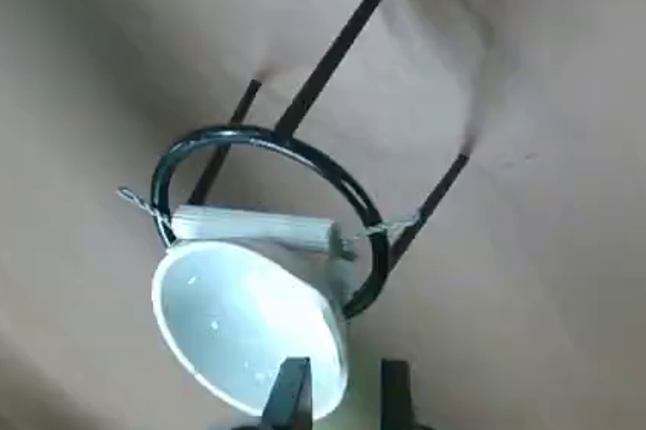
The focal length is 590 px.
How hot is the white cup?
I can't tell its temperature from a photo.

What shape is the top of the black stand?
A round ring

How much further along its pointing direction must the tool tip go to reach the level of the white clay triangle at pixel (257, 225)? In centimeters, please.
2.2 centimeters.

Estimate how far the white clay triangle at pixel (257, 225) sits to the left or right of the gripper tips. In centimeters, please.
That's 2.7 centimeters to the left.

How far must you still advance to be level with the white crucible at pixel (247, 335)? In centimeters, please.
Estimated 2.9 centimeters.

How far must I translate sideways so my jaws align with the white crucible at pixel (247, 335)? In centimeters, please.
For the white crucible at pixel (247, 335): 3.3 centimeters to the left.

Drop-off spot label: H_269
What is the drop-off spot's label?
H_269

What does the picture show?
A white cup-like crucible lies tilted against a black ring stand with a white tube and twisted wire across it, on a brownish surface, with dark gripper fingers at the bottom edge.

